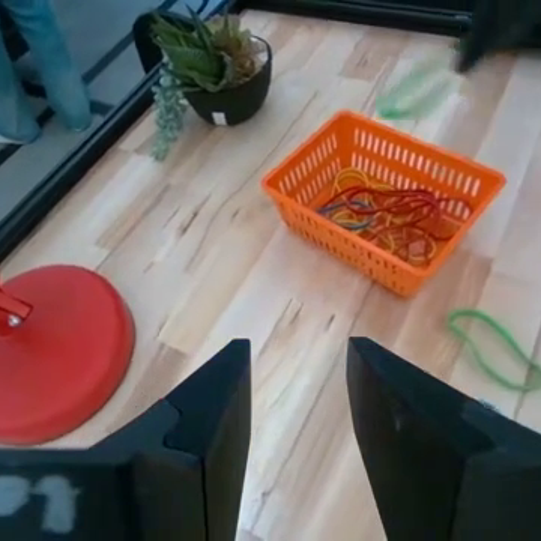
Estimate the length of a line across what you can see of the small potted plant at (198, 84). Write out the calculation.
Real size ~ 11.6 cm
Edge pixels: (157, 85), (270, 84)
Size in the image = sqrt((270 - 157)**2 + (85 - 84)**2) = 113 px
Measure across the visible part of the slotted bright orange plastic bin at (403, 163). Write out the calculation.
Real size ~ 11.5 cm
Edge pixels: (338, 258), (411, 137)
Size in the image = sqrt((411 - 338)**2 + (258 - 137)**2) = 141 px
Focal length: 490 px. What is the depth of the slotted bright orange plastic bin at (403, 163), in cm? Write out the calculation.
Distance = focal length * real size / size in the image = 490 * 11.5 / 141 = 40.0 cm
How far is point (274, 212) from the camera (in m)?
0.448
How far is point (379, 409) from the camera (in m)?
0.085
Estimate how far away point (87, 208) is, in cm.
48.8
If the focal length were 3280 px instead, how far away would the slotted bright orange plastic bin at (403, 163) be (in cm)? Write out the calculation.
Distance = focal length * real size / size in the image = 3280 * 11.5 / 141 = 267.5 cm
